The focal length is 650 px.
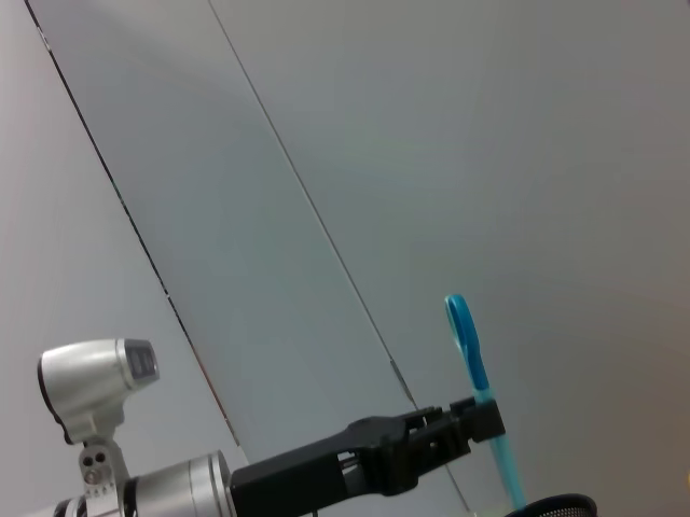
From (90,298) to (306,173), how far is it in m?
0.428

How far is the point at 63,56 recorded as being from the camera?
1.027 metres

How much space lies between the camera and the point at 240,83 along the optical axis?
0.745 meters

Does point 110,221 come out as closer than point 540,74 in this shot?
No

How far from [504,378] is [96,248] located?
0.650 metres

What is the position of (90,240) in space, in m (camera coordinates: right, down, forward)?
(-0.388, -0.028, 0.972)

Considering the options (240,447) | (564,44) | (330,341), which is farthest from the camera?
(240,447)

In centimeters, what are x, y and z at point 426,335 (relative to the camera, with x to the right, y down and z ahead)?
(7.4, 7.6, 65.4)

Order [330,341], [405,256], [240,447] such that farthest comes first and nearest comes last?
[240,447]
[330,341]
[405,256]

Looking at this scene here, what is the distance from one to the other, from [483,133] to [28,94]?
765 mm

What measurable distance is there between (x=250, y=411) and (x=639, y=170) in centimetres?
64.9

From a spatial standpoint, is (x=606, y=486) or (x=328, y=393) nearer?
(x=606, y=486)

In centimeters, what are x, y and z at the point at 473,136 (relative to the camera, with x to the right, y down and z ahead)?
(10.3, -10.5, 55.2)

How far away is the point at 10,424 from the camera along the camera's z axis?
833 millimetres

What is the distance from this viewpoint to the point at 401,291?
660 millimetres

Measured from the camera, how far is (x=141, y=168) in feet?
3.138

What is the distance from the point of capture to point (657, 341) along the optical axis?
498mm

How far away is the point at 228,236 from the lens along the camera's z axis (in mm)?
850

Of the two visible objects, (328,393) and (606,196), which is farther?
(328,393)

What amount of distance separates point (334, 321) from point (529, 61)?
0.365m

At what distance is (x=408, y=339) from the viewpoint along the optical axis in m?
0.673

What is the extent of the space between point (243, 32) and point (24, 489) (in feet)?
2.017

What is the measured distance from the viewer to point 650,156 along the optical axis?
464 millimetres
